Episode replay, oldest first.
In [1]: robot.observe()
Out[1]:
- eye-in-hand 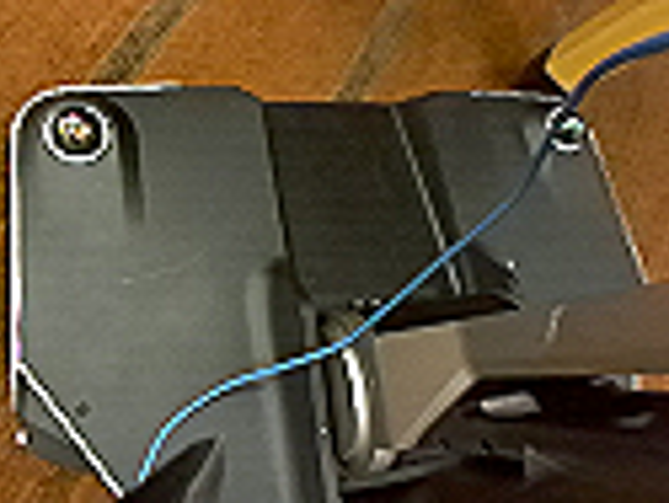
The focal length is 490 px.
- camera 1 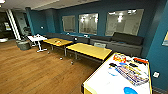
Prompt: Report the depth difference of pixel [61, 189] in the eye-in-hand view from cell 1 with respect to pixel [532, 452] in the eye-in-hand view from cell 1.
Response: 14.0 cm

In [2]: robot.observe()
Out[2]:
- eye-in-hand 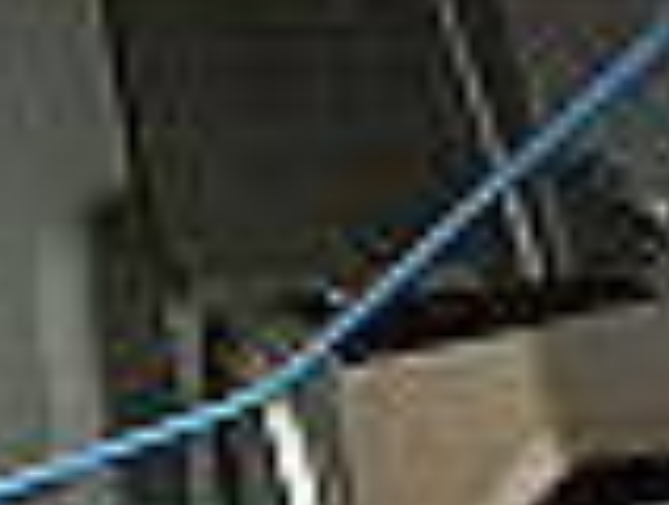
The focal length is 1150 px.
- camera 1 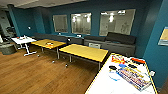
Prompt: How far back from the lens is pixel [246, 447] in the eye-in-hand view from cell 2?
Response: 37.8 cm

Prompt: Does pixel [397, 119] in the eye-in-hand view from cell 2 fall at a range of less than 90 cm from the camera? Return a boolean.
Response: true

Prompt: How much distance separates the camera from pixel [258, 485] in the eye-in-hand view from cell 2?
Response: 37.4 cm

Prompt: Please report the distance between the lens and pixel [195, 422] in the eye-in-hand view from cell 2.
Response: 37.4 cm

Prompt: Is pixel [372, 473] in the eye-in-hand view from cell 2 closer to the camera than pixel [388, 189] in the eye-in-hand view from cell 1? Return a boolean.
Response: true

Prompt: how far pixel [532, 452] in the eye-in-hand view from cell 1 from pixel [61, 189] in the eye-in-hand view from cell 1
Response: 38.6 cm

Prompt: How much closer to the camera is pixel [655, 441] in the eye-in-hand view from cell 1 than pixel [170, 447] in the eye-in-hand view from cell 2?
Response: 17.1 cm

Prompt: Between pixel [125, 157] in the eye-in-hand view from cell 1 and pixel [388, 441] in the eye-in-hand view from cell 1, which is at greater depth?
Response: pixel [125, 157] in the eye-in-hand view from cell 1

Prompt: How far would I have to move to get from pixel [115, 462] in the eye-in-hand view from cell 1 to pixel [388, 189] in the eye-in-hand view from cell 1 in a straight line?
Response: 37.0 cm

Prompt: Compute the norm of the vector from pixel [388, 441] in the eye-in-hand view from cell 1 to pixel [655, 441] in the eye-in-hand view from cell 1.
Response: 17.7 cm

